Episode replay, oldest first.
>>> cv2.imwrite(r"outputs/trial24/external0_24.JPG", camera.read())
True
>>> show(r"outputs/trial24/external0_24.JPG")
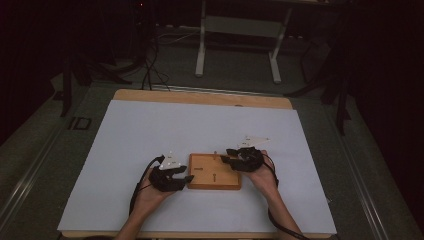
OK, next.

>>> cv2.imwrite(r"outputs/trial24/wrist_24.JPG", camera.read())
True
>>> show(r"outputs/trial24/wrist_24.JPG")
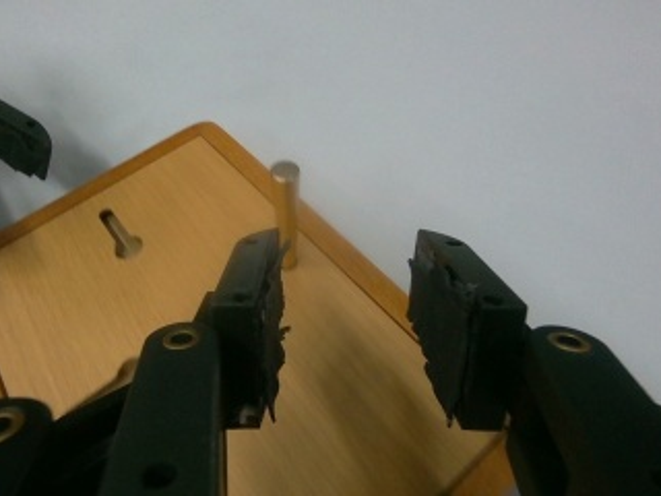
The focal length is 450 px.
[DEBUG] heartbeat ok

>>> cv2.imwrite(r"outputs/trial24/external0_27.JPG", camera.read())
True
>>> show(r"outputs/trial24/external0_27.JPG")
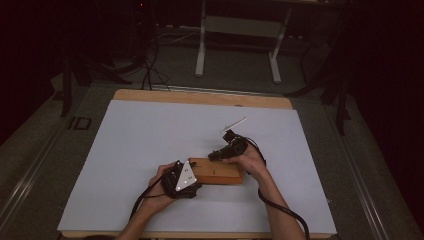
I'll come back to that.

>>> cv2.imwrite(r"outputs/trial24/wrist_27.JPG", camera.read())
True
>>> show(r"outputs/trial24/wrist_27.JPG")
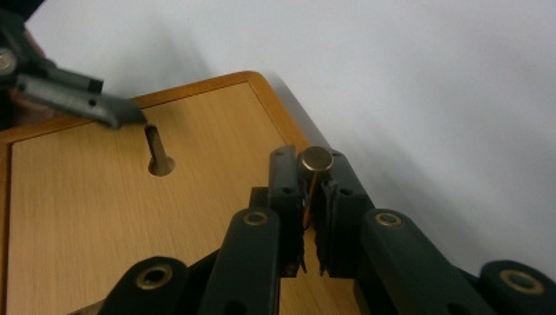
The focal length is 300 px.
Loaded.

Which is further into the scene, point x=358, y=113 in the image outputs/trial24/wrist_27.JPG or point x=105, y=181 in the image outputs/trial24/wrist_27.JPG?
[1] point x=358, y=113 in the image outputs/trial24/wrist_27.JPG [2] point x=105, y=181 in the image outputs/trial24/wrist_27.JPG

1

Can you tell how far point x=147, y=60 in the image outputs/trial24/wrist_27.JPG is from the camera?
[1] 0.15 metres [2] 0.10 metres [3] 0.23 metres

3

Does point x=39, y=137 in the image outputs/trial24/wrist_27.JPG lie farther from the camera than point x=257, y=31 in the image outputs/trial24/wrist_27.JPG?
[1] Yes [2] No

2

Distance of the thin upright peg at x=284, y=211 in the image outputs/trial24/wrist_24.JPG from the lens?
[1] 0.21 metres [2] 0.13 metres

2

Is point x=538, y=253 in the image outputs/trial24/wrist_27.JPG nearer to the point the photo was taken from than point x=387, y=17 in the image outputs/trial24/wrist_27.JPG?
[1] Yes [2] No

1

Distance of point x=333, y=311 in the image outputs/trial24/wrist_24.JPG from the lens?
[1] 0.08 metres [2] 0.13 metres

2

